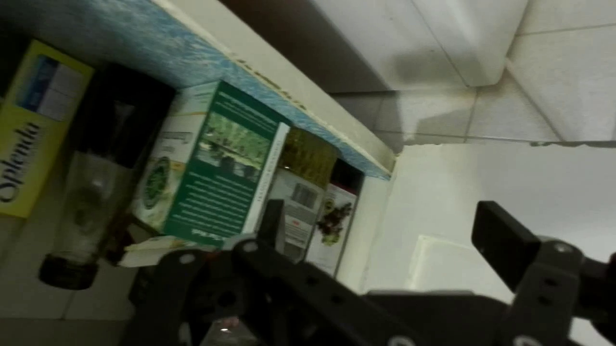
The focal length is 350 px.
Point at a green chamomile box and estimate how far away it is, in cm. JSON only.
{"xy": [206, 178], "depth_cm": 24.6}
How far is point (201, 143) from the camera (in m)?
0.242
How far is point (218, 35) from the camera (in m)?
0.195
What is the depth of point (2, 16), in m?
0.272
